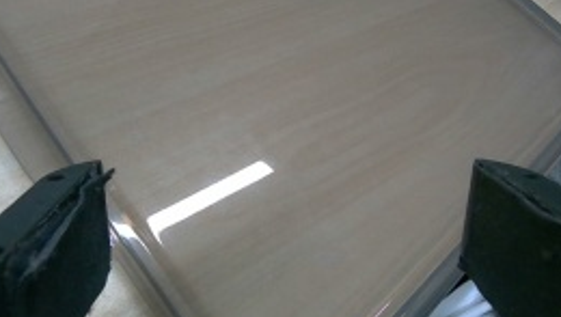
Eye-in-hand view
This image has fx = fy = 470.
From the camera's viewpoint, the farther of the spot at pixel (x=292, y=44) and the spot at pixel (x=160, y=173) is the spot at pixel (x=292, y=44).
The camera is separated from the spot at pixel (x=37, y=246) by 2.6 inches.
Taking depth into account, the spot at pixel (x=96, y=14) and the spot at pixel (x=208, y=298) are 4.9 inches apart.
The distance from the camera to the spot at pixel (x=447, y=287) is 7.1 inches.
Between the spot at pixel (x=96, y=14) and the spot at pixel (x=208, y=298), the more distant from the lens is the spot at pixel (x=96, y=14).
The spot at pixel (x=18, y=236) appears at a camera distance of 2.5 inches.
